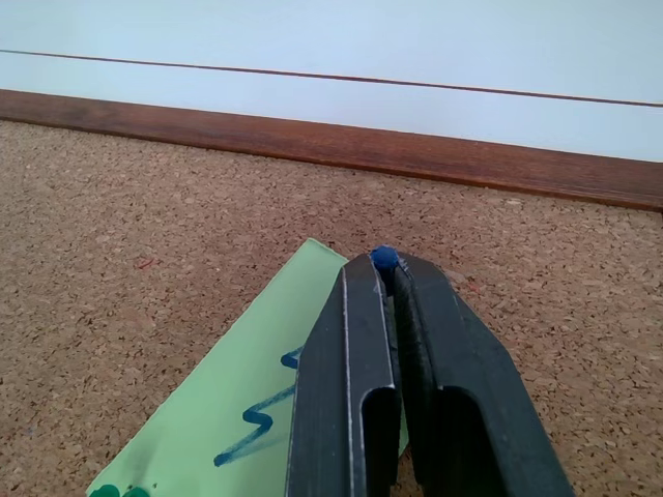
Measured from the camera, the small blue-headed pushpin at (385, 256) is 9.5cm away.
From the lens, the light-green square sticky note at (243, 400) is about 9.8cm away.
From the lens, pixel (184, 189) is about 14.1cm away.
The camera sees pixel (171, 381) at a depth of 10.3cm.
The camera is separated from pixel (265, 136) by 14.9cm.
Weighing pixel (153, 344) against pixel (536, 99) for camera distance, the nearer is pixel (153, 344).
